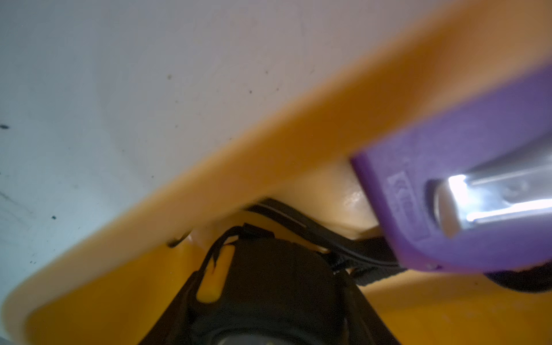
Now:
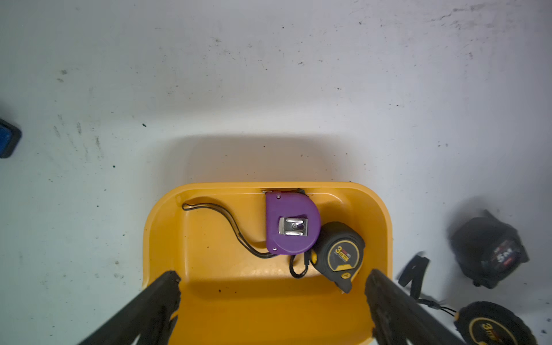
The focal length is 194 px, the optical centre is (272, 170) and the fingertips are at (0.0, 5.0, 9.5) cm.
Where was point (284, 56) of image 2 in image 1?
out of view
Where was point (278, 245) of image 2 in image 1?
[444, 259]
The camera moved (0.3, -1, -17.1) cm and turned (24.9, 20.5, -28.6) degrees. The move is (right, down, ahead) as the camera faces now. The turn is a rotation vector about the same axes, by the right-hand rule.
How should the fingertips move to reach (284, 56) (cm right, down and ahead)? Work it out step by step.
In image 1: out of view, so can't triangulate
Estimated depth ~ 25.2 cm
Right of the camera ~ 1.5 cm
Down from the camera ~ -13.9 cm
From the fingertips = (right, down, depth) - fingertips = (1.5, -13.9, 25.2) - (0.0, 5.0, 9.5) = (1.5, -18.9, 15.7) cm
Would the fingertips close on that exact spot? no
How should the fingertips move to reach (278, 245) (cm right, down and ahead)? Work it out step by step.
In image 1: (444, 259)
Lens distortion: small
Without the rotation = (444, 259) rotated by (-24.9, -20.5, 28.6) degrees = (301, 438)
Parallax in y = 438 - 245 = 193 px
Pixels from centre = 438 - 170 = 268 px
Depth = (focal length * move down - pixels from centre * move ahead) / parallax = (194 * (-1) - 268 * (-17.1)) / 193 = (-194 - (-4582.8)) / 193 = 4388.8 / 193 = 22.7 cm
Right of the camera ~ 0.7 cm
Down from the camera ~ 8.2 cm
From the fingertips = (right, down, depth) - fingertips = (0.7, 8.2, 22.7) - (0.0, 5.0, 9.5) = (0.7, 3.2, 13.2) cm
Would the fingertips close on that exact spot? no
